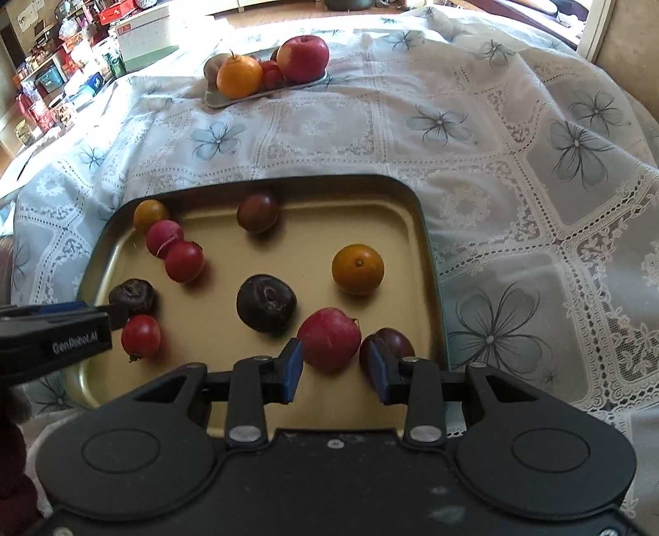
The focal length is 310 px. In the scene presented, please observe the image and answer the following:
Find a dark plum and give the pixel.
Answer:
(391, 340)

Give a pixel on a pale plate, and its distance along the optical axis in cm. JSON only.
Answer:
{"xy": [247, 96], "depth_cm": 38.9}

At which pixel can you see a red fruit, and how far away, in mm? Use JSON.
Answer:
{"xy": [328, 344], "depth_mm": 188}

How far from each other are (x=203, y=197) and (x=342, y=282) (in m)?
0.163

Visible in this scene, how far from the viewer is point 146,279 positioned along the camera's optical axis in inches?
10.06

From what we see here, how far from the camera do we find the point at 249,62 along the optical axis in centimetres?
35.3

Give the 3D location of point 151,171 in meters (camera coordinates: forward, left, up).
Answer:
(0.307, 0.223, 0.122)

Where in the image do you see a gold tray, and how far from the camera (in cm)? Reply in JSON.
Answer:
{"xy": [416, 231], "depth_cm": 25.3}

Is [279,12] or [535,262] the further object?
[279,12]

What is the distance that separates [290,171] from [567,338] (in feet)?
0.907

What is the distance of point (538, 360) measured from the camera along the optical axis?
5.85 inches

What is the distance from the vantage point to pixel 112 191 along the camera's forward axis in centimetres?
31.4

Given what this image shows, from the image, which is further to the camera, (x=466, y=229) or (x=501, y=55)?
(x=501, y=55)

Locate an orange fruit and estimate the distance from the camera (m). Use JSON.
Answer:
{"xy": [357, 269], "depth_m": 0.212}

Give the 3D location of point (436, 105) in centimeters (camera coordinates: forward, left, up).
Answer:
(33.0, -12.5, 20.9)

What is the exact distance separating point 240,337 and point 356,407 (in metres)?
0.103

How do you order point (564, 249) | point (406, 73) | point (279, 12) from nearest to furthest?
1. point (564, 249)
2. point (406, 73)
3. point (279, 12)

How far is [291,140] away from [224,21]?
1.331 m

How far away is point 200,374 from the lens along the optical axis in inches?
3.21

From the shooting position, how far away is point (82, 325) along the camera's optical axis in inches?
4.31

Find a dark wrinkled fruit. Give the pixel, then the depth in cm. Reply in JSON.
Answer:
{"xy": [267, 304], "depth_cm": 20.8}

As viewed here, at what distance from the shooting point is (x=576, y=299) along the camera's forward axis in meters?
0.141

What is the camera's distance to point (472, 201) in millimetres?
252
